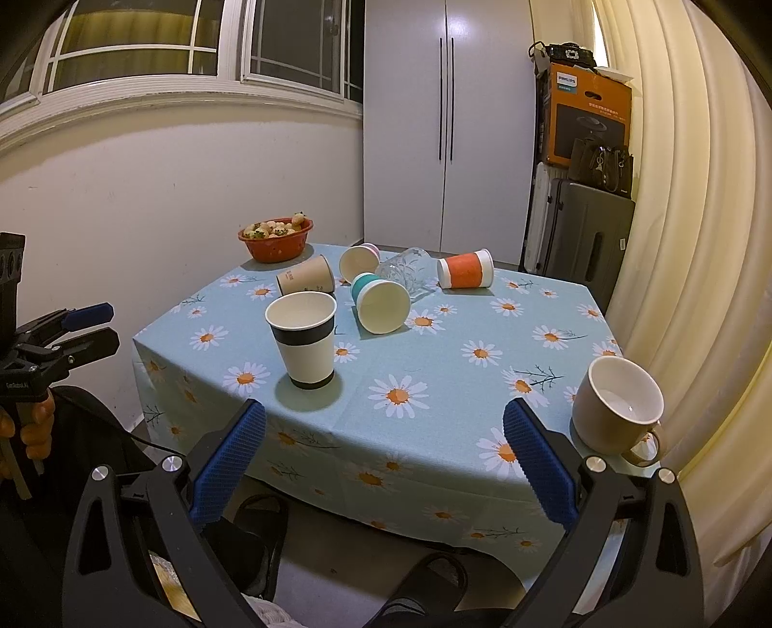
Which one's nearer, the orange cup seen at (470,269) or the black-banded white cup seen at (309,312)?
Options: the black-banded white cup | the orange cup
the black-banded white cup
Is the width of the orange cup seen at (470,269) above 3 cm?
Options: Yes | No
Yes
I'm curious how long the black-banded white cup seen at (309,312) is.
Options: 6.1 cm | 10.6 cm | 2.1 cm | 3.6 cm
10.6 cm
Kindly provide the distance between the beige mug seen at (617,402) and the orange cup seen at (470,269).
Options: 57.6 cm | 33.0 cm
33.0 cm
i wonder if the black-banded white cup seen at (309,312) is wider than 2 cm
Options: Yes | No
Yes
Need depth of the beige mug seen at (617,402) from the camera.
Options: 25.7 cm | 42.1 cm | 15.6 cm | 9.5 cm
25.7 cm
